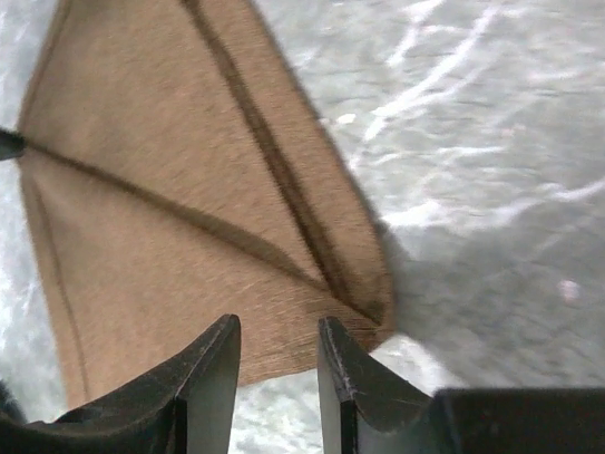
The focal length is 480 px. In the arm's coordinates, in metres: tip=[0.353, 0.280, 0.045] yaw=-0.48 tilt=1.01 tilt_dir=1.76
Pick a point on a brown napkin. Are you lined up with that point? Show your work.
Brown napkin: at (198, 214)
Where the gripper would land, going straight down: (343, 309)
Error right in the image ≈ -0.077 m
Error up in the image ≈ 0.032 m
Image right, in the arm's axes = (cos(yaw), sin(yaw)) = (cos(-0.48), sin(-0.48)) = (0.887, -0.462)
Image up, in the arm's axes = (-sin(yaw), cos(yaw)) = (0.462, 0.887)
Move = error right * image right + error up * image up = -0.077 * (0.887, -0.462) + 0.032 * (0.462, 0.887) = (-0.054, 0.064) m
Target = tip + move = (0.353, 0.280) + (-0.054, 0.064) = (0.299, 0.344) m
Length of the move = sqrt((-0.054)^2 + 0.064^2) = 0.084 m
Lined up (within 0.02 m)? 0.084 >= 0.02, so no
